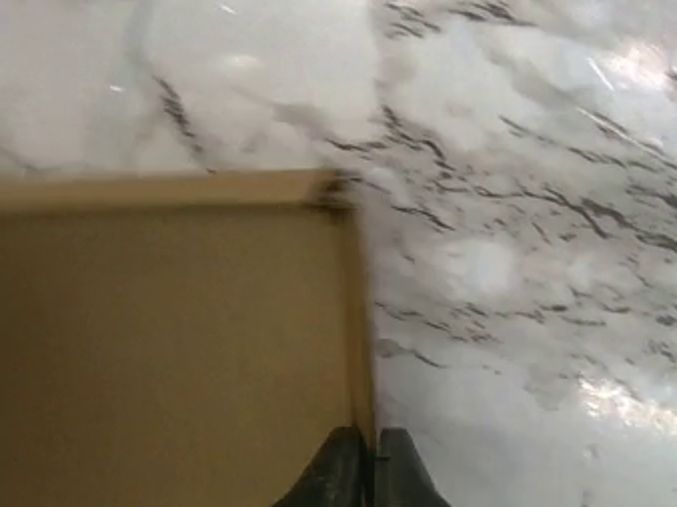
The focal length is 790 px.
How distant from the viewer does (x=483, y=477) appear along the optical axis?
0.150 m

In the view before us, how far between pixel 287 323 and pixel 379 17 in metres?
0.057

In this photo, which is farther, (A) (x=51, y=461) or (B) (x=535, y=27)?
(A) (x=51, y=461)

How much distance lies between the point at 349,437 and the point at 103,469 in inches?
2.28

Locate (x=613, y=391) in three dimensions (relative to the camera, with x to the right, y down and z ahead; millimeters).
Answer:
(52, 26, 142)

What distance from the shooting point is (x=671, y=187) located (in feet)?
0.438

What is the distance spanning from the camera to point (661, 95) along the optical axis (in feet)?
0.429

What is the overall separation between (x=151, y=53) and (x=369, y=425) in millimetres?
78

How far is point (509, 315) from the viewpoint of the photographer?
0.143 meters

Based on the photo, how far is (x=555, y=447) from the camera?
5.77 inches

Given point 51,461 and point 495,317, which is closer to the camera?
point 495,317

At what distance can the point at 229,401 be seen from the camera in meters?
0.154

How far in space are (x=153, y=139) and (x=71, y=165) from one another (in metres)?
0.017

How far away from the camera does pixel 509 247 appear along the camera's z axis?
0.460 feet

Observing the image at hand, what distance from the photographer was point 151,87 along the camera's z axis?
0.145m

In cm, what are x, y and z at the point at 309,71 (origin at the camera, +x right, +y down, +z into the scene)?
(-0.5, -3.1, 14.0)

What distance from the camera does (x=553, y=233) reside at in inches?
5.45

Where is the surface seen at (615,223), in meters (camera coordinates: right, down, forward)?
(0.049, -0.005, 0.136)

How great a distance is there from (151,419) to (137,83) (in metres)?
0.064

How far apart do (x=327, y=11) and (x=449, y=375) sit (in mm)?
68
